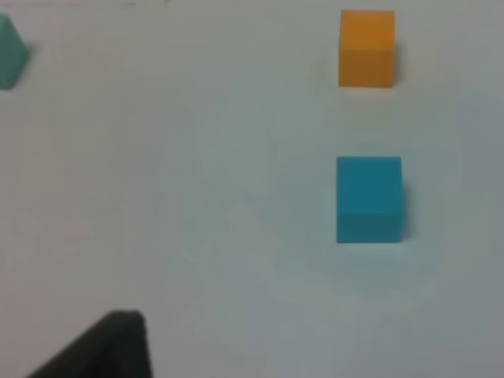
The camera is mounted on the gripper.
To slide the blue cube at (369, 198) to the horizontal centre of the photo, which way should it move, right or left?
left

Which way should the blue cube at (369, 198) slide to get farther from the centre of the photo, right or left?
right

